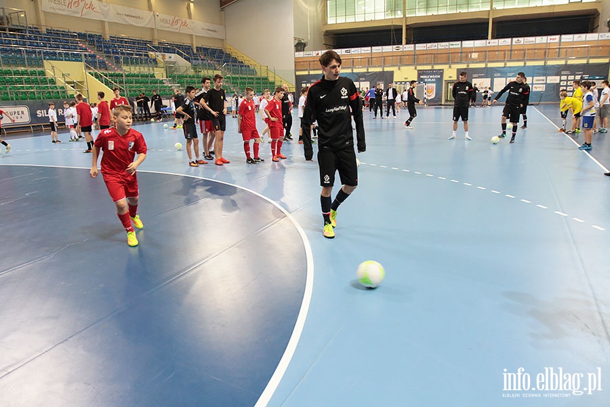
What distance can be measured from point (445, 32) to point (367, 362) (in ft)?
162

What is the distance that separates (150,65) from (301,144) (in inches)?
843

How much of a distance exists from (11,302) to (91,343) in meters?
1.28

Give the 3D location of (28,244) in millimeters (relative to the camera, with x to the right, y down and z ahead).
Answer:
(-3599, 534, 5395)

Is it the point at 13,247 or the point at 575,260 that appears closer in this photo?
the point at 575,260

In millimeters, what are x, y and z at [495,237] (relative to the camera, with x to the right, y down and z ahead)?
(2387, 420, 5180)

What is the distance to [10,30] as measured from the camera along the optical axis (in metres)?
26.1

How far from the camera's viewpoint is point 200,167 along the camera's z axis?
10.4 metres

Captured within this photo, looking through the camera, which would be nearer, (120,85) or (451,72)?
(120,85)

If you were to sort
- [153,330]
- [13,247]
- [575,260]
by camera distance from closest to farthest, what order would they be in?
1. [153,330]
2. [575,260]
3. [13,247]

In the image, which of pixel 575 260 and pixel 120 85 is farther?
pixel 120 85

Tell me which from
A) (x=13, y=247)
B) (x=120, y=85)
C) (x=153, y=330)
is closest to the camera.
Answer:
(x=153, y=330)

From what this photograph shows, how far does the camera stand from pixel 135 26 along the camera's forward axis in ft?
118

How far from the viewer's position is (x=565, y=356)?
115 inches

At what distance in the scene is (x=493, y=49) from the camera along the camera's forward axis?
113 ft

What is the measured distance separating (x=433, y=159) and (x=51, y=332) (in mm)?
9093

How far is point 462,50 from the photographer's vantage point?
3503 centimetres

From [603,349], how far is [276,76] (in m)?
40.3

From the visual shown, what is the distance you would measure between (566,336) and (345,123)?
3.18m

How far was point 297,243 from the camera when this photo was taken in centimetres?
524

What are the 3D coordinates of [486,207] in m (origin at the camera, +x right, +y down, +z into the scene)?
(2.79, 0.07, 6.34)

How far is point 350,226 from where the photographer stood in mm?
5797

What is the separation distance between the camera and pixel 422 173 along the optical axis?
8.89m
